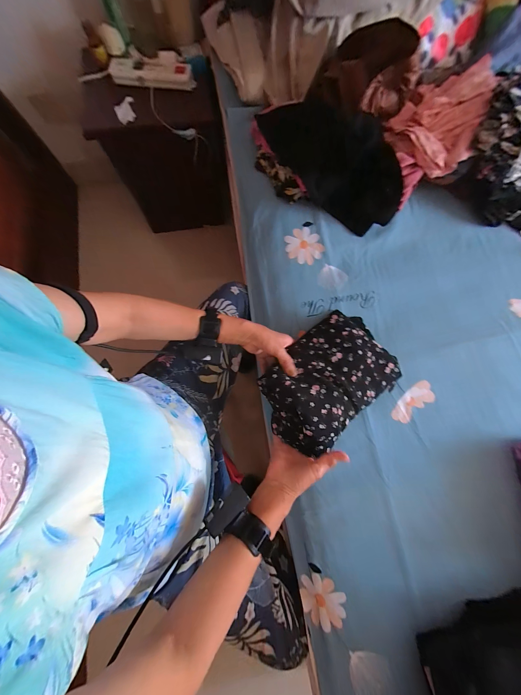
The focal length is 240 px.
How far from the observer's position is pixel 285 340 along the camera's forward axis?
0.494 meters

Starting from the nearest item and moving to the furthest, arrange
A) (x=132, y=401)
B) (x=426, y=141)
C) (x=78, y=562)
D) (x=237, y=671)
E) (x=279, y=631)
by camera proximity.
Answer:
(x=78, y=562) < (x=132, y=401) < (x=279, y=631) < (x=426, y=141) < (x=237, y=671)

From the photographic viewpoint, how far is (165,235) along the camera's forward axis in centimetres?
132.4

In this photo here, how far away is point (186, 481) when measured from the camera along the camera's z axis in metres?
0.363

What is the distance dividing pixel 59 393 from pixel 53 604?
0.151 m

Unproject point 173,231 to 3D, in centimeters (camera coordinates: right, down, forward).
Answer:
(-46.9, -62.0, 130.1)

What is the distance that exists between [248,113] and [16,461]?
2.849 feet

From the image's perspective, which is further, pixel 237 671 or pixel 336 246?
pixel 237 671

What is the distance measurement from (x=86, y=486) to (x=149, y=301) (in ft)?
0.856

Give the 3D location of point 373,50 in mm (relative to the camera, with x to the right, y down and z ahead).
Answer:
(263, -692, 565)

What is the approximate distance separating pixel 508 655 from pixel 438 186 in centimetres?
95.0

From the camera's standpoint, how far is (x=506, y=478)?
0.501 meters

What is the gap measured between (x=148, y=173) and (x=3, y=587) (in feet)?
4.344

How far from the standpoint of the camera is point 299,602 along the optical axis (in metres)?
0.489

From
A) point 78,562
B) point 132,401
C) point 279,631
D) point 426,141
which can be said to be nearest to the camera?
point 78,562

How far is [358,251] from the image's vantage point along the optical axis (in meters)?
0.604

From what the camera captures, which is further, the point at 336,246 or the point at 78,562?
the point at 336,246

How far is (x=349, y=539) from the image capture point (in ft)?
1.565

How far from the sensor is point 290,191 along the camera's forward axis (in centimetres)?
59.2

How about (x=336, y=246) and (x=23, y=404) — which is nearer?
(x=23, y=404)

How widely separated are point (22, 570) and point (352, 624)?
1.905 feet

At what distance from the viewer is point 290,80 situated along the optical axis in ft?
1.982

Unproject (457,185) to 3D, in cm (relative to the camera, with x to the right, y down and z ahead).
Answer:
(49.6, -40.6, 60.9)
